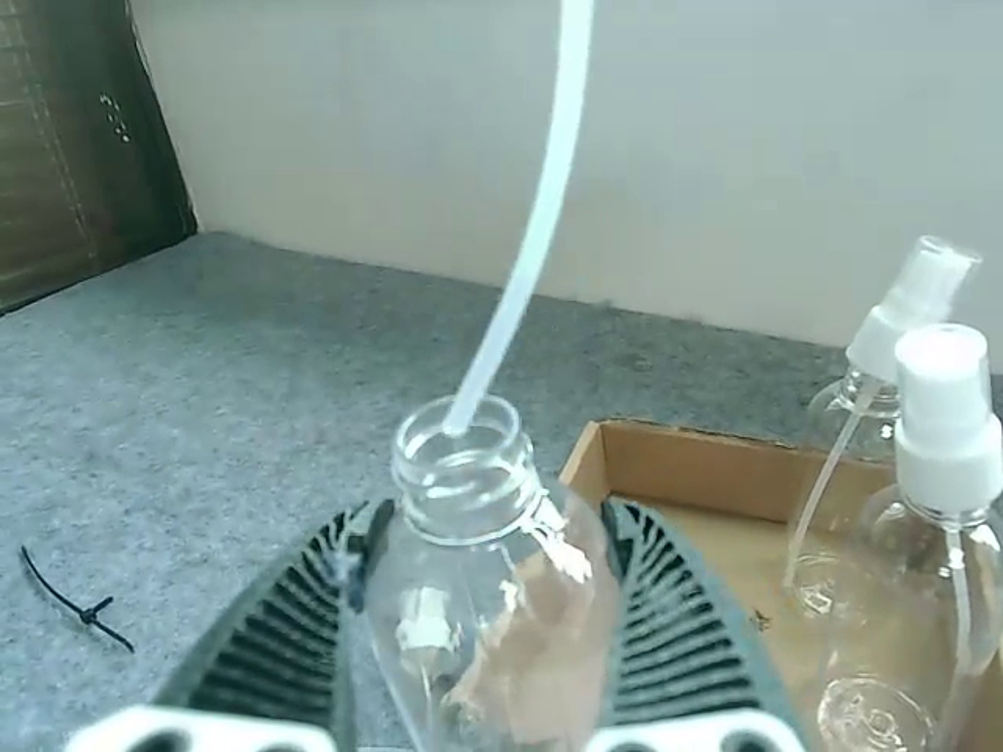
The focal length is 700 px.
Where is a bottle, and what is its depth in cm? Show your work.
Position in the image: (492, 594)
Endpoints: (370, 574), (611, 574)
Apparent size = 611 - 370 = 241 px
True size ≈ 3.8 cm
Distance from the camera = focal length · true size / apparent size = 700 · 3.8 / 241 = 11.0 cm
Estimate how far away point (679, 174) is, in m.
0.440
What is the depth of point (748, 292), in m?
0.453
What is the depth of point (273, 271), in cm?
61.2
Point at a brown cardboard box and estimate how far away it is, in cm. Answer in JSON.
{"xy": [726, 489], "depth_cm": 31.2}
